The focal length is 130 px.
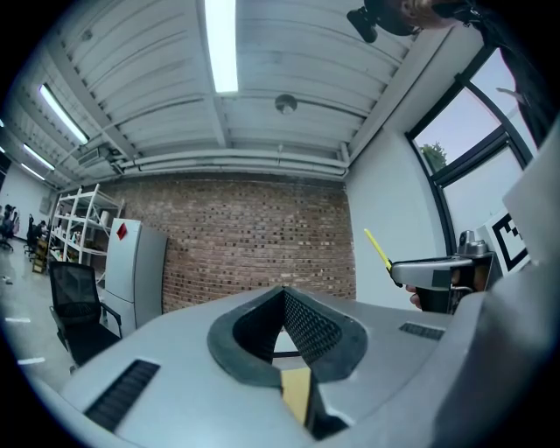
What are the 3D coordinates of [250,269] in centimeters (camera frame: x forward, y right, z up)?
(151.6, -38.4, -55.7)

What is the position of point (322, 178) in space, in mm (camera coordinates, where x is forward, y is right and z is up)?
(2000, 633, 702)

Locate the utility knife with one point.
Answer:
[378,249]

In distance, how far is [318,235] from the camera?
5.720 feet

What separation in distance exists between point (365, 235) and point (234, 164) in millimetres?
1946

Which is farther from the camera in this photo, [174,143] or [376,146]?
[174,143]

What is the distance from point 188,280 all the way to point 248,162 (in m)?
1.681

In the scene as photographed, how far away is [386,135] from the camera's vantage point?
110.7 cm

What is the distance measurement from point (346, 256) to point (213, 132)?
98.50 inches

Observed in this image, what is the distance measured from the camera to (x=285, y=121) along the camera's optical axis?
1398mm

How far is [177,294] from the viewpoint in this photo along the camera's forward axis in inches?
50.26

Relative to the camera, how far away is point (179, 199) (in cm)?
160.9

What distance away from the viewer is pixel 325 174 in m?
1.855

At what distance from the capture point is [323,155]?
1.871m

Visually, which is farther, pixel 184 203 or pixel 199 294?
pixel 184 203

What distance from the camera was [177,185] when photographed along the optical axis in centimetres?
166.1

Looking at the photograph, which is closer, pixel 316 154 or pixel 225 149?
pixel 225 149

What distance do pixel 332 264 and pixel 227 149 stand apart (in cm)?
209.4
